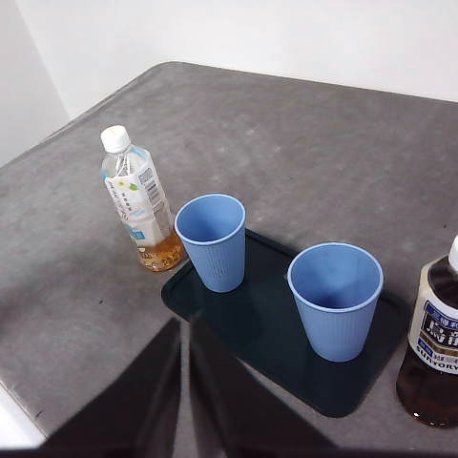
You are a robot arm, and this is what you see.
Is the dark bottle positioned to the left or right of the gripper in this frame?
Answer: right
